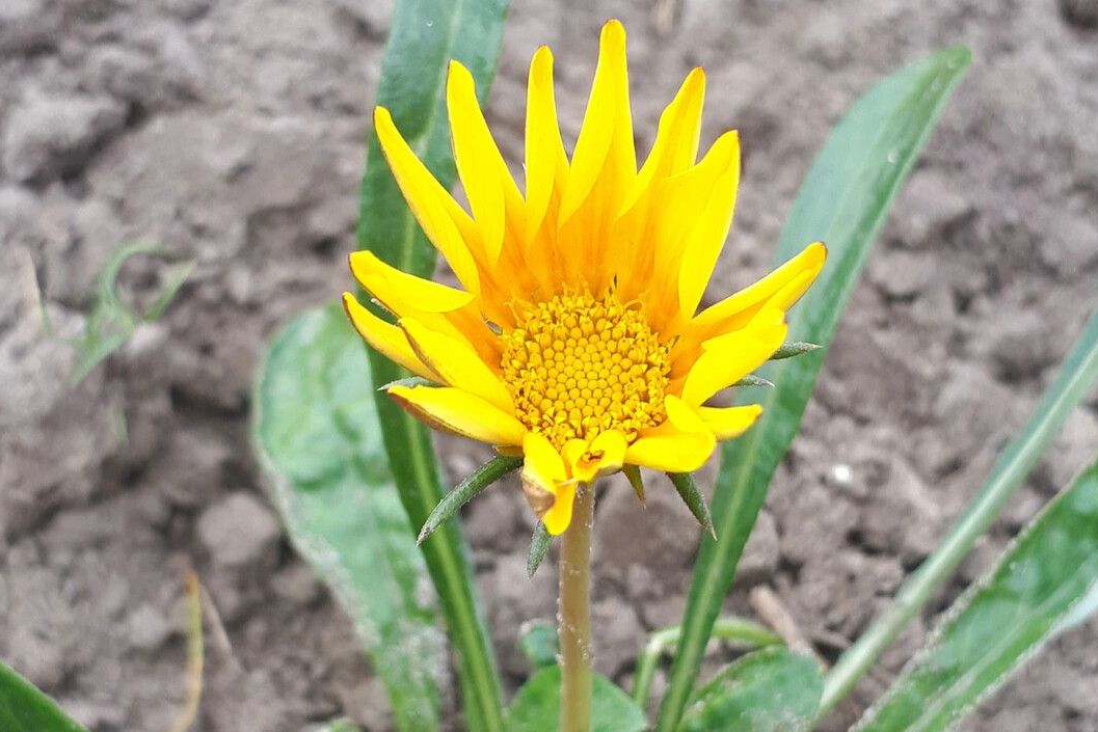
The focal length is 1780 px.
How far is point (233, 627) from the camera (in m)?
0.345
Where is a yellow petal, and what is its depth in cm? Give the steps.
Location: (597, 171)
Endpoints: (585, 290), (616, 22)
Span in pixels = sqrt((616 - 585)^2 + (290 - 22)^2) = 270 px
Physical span: about 3.5 cm
Depth = focal length * physical span / span in pixels = 1780 * 3.5 / 270 = 23.1 cm
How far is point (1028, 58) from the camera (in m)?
0.397
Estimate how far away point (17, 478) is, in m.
0.331
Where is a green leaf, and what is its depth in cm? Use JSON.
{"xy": [413, 93], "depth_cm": 27.4}
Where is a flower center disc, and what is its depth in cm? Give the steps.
Location: (585, 370)
Endpoints: (503, 349), (665, 388)
Span in pixels = sqrt((665 - 503)^2 + (388 - 349)^2) = 167 px
Physical span: about 2.2 cm
Depth = focal length * physical span / span in pixels = 1780 * 2.2 / 167 = 23.4 cm
